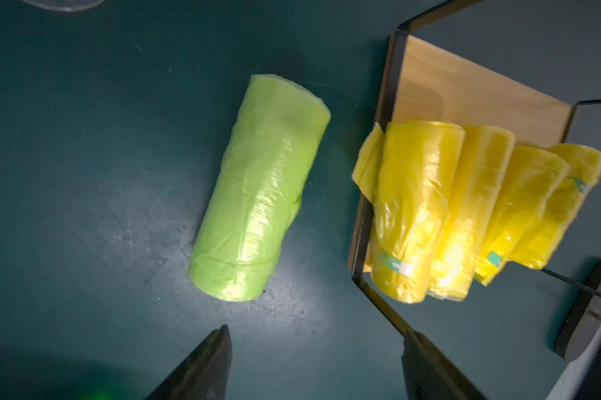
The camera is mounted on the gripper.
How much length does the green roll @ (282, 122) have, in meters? 0.129 m
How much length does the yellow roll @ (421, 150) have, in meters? 0.125 m
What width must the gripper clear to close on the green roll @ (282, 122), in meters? 0.052 m
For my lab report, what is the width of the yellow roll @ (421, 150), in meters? 0.052 m
